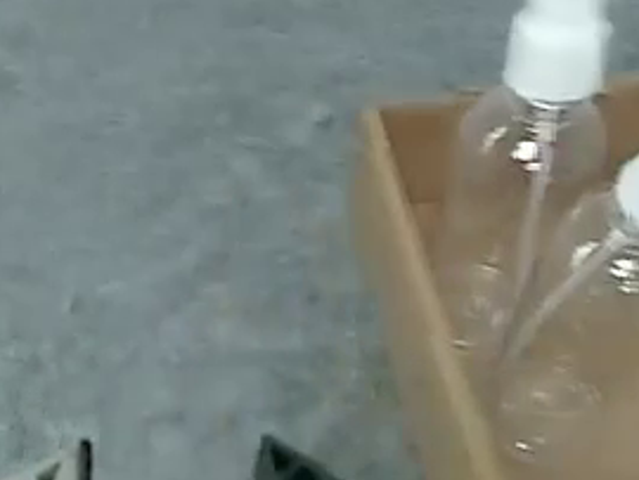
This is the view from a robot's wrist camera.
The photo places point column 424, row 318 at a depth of 303 mm.
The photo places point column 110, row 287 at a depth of 343 mm.
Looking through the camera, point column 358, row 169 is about 361 mm away.
